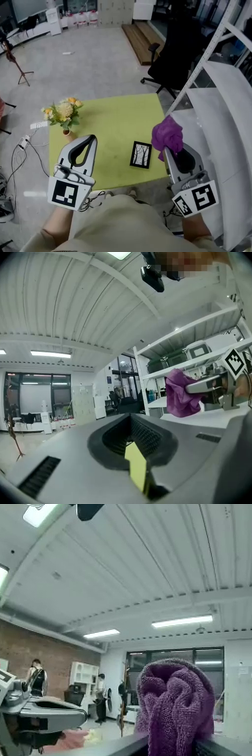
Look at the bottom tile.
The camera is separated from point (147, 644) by 4.88 metres.
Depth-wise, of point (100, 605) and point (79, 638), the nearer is point (100, 605).
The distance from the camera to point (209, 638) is 3.66 metres.
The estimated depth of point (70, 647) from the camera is 5.10 metres.
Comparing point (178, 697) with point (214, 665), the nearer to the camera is point (178, 697).
